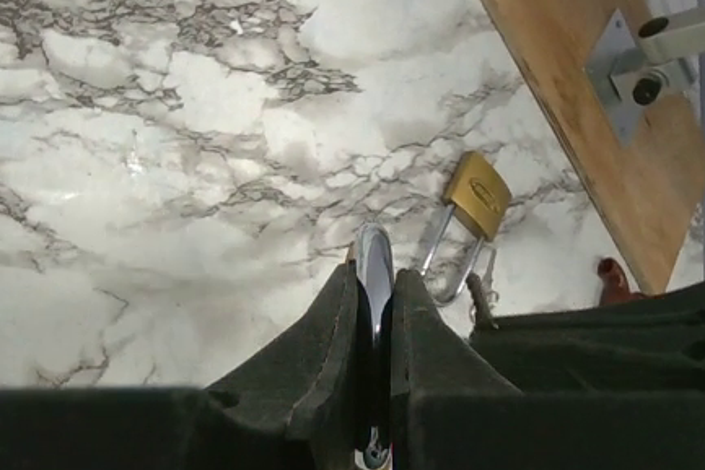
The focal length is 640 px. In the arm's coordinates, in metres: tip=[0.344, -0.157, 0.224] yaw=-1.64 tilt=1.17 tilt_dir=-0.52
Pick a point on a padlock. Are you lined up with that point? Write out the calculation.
Padlock: at (477, 195)
Where the gripper would land if lowered straight down: (80, 277)
Error right in the picture ≈ 0.266 m
Error up in the picture ≈ 0.057 m
Picture right, in the arm's axes = (cos(yaw), sin(yaw)) = (cos(-1.64), sin(-1.64)) = (-0.069, -0.998)
Picture up, in the arm's axes = (-sin(yaw), cos(yaw)) = (0.998, -0.069)
Move = error right × picture right + error up × picture up = 0.266 × (-0.069, -0.998) + 0.057 × (0.998, -0.069) = (0.039, -0.269) m
Goal = tip + move = (0.344, -0.157) + (0.039, -0.269) = (0.383, -0.426) m
Distance to move = √(0.039² + (-0.269)²) = 0.272 m
Lined up (within 0.02 m)? 0.272 ≥ 0.02, so no
